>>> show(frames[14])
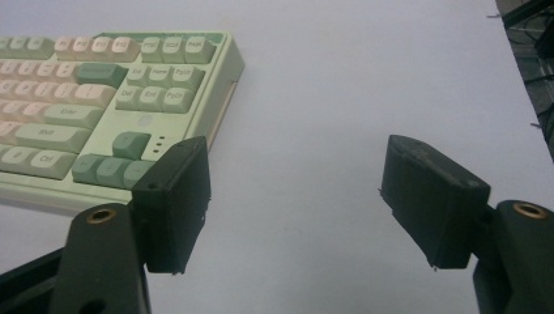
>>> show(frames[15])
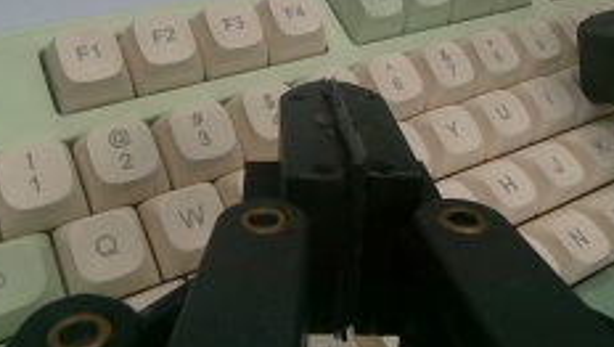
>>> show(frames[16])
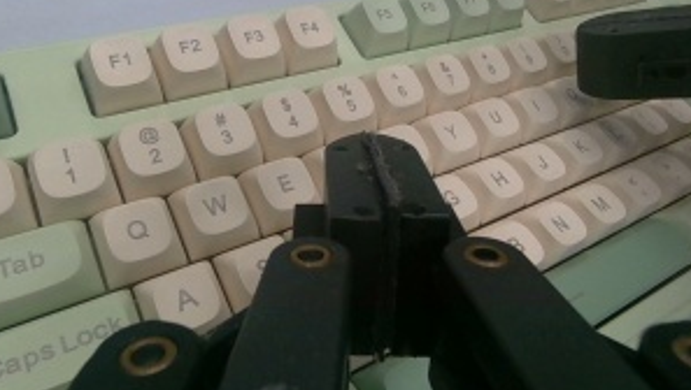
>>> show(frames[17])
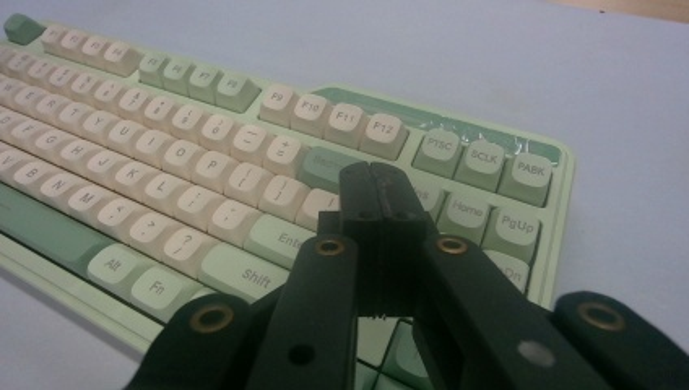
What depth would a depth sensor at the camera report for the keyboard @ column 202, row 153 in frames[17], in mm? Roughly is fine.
168 mm.
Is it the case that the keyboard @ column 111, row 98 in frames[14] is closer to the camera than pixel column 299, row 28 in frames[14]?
Yes.
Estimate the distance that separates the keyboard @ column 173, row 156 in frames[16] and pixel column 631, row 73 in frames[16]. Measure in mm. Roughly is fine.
137 mm.
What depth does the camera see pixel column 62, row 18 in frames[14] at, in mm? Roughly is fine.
346 mm.
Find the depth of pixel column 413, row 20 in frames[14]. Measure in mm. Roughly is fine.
254 mm.
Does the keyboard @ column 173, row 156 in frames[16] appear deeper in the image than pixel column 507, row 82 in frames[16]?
No.
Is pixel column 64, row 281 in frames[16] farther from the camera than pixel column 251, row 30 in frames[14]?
No.
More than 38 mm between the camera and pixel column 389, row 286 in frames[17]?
Yes.
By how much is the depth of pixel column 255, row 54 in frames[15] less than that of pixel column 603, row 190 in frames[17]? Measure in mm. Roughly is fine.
33 mm.
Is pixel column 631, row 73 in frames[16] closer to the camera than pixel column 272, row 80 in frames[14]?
Yes.
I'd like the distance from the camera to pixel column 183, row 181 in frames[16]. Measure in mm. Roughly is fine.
122 mm.
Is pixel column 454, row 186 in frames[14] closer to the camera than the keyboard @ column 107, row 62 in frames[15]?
Yes.
